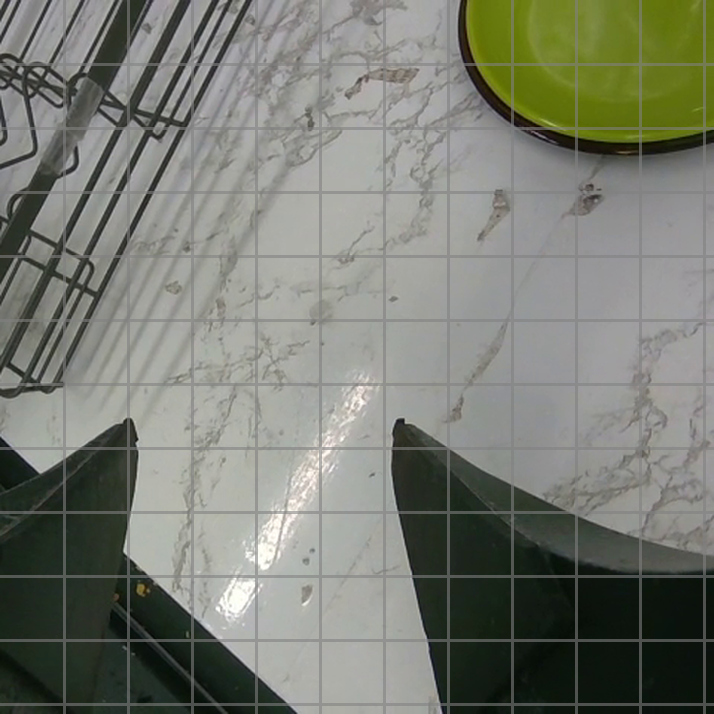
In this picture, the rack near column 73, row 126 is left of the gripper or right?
left
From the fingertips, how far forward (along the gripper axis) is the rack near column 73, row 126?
146 millimeters
